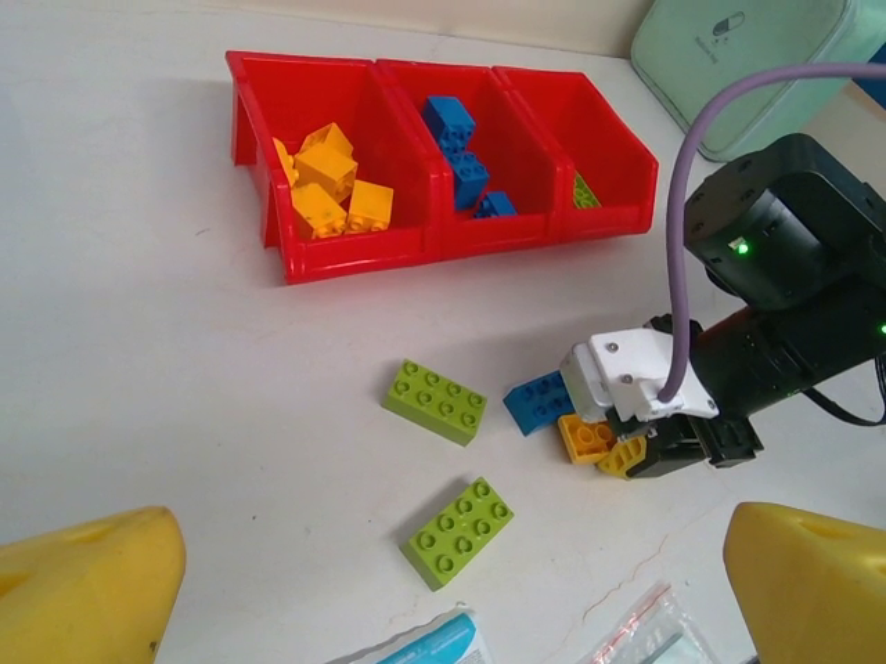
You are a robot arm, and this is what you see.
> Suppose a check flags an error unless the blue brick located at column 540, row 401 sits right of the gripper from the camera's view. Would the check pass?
yes
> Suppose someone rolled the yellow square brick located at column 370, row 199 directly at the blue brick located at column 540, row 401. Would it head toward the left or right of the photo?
right
